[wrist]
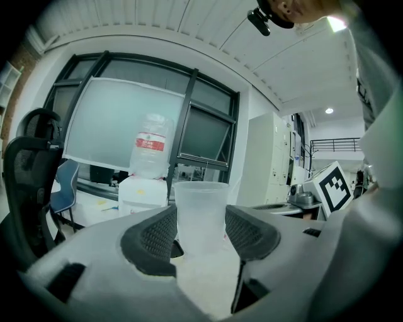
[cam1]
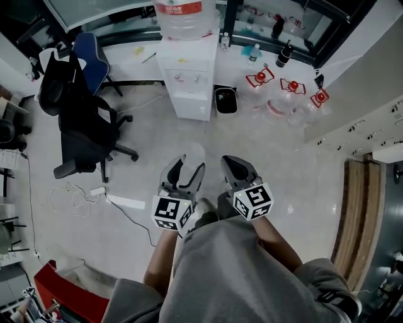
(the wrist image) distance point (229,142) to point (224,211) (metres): 1.58
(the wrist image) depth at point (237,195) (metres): 1.29
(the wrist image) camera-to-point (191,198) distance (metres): 0.08
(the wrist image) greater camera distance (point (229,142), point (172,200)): point (229,142)
